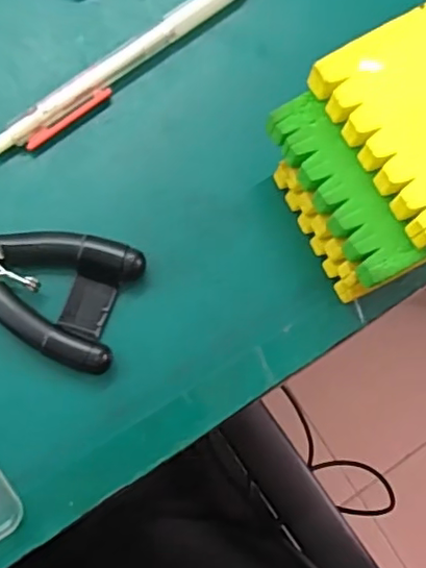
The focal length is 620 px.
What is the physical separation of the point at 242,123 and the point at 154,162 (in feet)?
0.142

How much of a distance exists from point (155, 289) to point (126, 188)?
1.77 inches

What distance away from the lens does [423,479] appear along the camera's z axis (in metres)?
1.061

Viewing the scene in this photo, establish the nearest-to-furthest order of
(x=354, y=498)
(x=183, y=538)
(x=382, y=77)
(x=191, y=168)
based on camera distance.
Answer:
(x=382, y=77)
(x=191, y=168)
(x=183, y=538)
(x=354, y=498)

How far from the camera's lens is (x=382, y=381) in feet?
3.480

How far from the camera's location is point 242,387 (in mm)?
264

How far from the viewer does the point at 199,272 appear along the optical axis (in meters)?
0.268

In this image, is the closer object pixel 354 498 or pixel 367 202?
pixel 367 202

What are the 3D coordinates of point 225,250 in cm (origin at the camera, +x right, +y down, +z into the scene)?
(0.5, -1.3, 27.0)

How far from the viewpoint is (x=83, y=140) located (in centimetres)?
27.6

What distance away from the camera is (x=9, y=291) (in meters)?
0.254

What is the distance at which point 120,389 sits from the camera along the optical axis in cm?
25.7

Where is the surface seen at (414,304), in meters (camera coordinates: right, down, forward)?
(0.350, 0.039, 1.086)

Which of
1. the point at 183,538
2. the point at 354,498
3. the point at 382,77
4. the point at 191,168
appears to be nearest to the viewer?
the point at 382,77

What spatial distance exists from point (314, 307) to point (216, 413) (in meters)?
0.063

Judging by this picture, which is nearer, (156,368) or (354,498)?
(156,368)

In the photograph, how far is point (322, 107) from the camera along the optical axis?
0.831 ft

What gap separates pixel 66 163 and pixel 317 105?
0.107 m

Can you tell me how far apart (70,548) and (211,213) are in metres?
0.243

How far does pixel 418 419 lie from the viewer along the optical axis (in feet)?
3.541

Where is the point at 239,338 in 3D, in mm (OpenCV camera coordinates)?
(11, 24, 266)

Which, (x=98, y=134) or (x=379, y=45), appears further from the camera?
(x=98, y=134)
